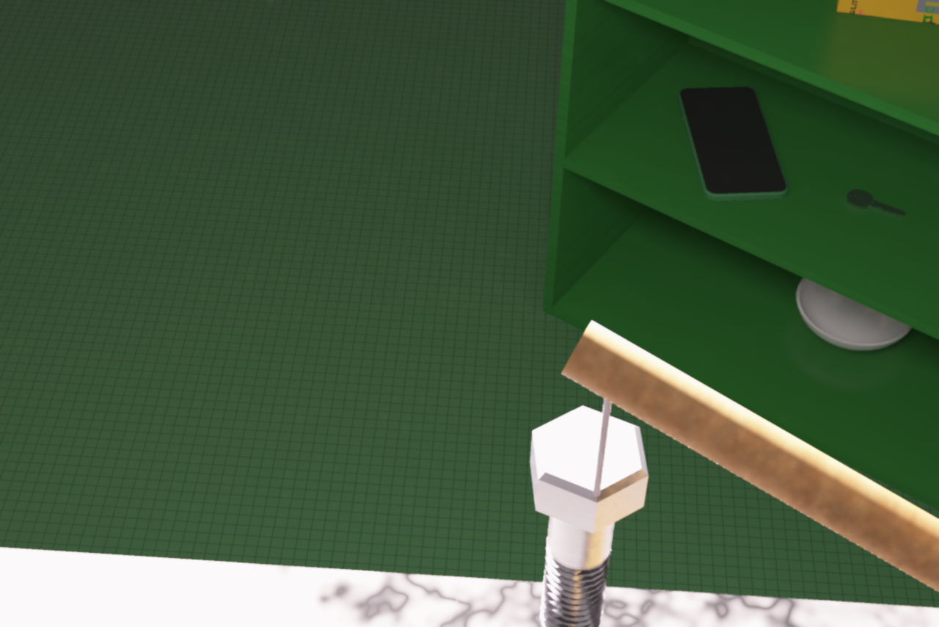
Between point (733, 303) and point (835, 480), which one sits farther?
point (733, 303)

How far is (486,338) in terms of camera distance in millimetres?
1537

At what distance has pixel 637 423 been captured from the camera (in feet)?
4.80

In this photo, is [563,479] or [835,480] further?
[563,479]

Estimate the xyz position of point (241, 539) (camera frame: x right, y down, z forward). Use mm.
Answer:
(-196, 194, 1361)

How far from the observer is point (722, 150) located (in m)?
1.42

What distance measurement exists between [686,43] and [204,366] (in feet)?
1.84

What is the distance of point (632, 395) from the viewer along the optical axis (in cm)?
31.7

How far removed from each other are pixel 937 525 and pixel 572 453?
0.08 meters

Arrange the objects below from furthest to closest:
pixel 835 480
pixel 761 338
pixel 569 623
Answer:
pixel 761 338
pixel 569 623
pixel 835 480

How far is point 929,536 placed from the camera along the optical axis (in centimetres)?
31.0

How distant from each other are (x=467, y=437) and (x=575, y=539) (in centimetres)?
107.7

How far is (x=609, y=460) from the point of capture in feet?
1.17

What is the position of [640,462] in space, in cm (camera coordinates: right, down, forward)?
(3.9, 3.4, 35.8)

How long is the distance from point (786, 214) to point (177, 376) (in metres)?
0.58

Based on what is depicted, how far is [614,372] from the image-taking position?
317 millimetres

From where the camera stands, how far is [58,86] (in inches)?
71.13
